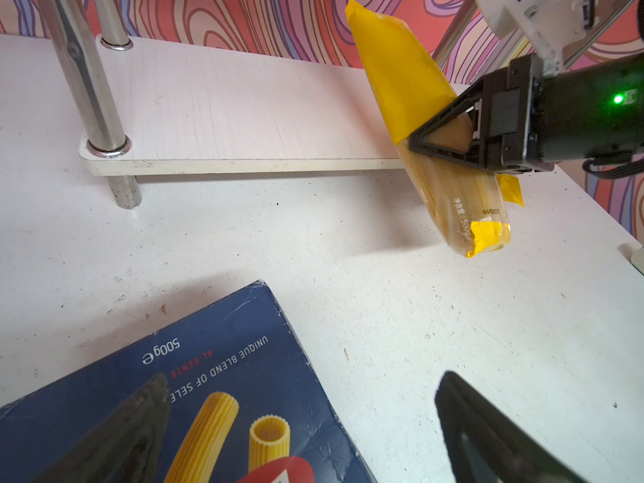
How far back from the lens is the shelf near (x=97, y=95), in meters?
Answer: 0.173 m
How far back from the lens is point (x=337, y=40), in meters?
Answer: 0.557 m
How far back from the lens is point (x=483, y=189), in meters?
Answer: 0.251 m
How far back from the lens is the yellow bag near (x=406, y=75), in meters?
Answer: 0.270 m
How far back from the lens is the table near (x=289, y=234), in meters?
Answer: 0.302 m
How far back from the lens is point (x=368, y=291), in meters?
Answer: 0.295 m
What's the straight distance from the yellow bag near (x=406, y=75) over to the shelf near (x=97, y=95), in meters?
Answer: 0.262 m
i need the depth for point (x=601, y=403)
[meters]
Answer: 0.319 m
